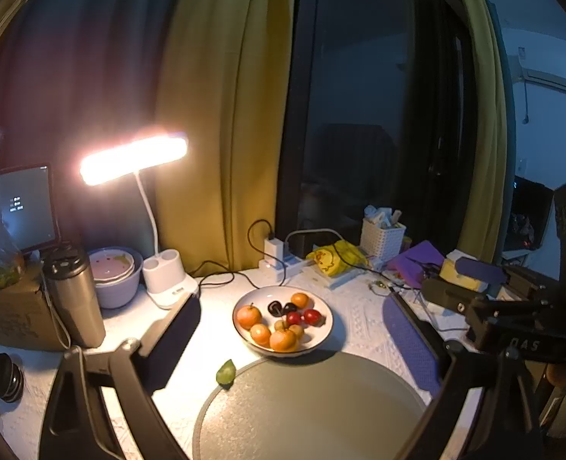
[INFO] the large grey plate at 315,418 depth from viewpoint: 228 mm
[INFO] nearest pick (the surface at 335,61, the surface at 283,331): The surface at 283,331
[INFO] the surface at 312,182 distance to camera: 654 mm
[INFO] measured depth of the surface at 305,410: 239 mm
[INFO] distance from camera to the surface at 160,87: 321 mm
[INFO] camera-to-surface at 190,289 distance: 446 mm
[INFO] camera range to the surface at 396,163: 869 mm
